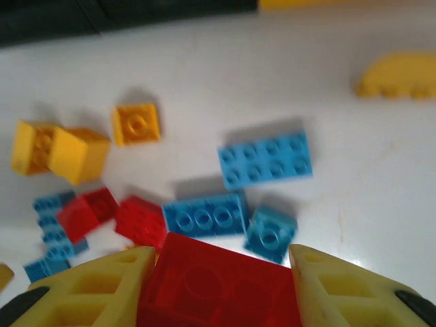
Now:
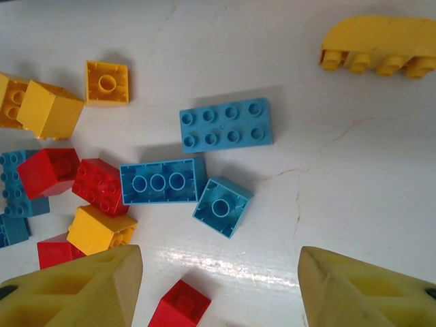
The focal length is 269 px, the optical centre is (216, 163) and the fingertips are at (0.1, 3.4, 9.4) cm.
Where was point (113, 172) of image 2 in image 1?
[154, 210]
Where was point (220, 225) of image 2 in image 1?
[270, 253]
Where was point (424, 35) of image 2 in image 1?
out of view
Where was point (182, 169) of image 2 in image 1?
[226, 203]
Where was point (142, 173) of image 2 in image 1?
[185, 210]
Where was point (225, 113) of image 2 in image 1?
[265, 149]
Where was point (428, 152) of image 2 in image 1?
out of view
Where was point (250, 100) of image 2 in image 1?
[288, 135]
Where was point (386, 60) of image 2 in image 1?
[427, 92]
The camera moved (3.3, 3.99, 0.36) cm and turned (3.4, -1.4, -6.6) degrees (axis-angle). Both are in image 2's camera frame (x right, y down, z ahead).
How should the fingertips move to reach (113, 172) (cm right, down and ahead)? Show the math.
In image 1: (154, 210)
Lens distortion: small
Without the rotation = (154, 210) rotated by (-3.4, 1.4, 6.6) degrees = (154, 219)
Parallax in y = 219 - 172 = 47 px
Pixels from centre = 219 - 163 = 56 px
Depth = (focal length × move down - pixels from centre × move ahead) / parallax = (269 × 3.99 - 56 × 0.36) / 47 = (1073.31 - 20.16) / 47 = 1053.15 / 47 = 22.4 cm
Right of the camera = (x - centre x) × depth / focal length = (113 - 216) × 22.4 / 269 = -8.6 cm
Down from the camera = (y - centre y) × depth / focal length = (172 - 163) × 22.4 / 269 = 0.7 cm
From the fingertips = (right, down, depth) - fingertips = (-8.6, 0.7, 22.4) - (0.1, 3.4, 9.4) = (-8.7, -2.7, 13.0) cm
Between the fingers? no
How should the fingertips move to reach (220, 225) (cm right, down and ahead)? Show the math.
In image 1: (270, 253)
Lens distortion: small
Without the rotation = (270, 253) rotated by (-3.4, 1.4, 6.6) degrees = (266, 278)
Parallax in y = 278 - 225 = 53 px
Pixels from centre = 278 - 163 = 115 px
Depth = (focal length × move down - pixels from centre × move ahead) / parallax = (269 × 3.99 - 115 × 0.36) / 53 = (1073.31 - 41.4) / 53 = 1031.91 / 53 = 19.5 cm
Right of the camera = (x - centre x) × depth / focal length = (220 - 216) × 19.5 / 269 = 0.3 cm
Down from the camera = (y - centre y) × depth / focal length = (225 - 163) × 19.5 / 269 = 4.5 cm
From the fingertips = (right, down, depth) - fingertips = (0.3, 4.5, 19.5) - (0.1, 3.4, 9.4) = (0.2, 1.1, 10.1) cm
Between the fingers? no
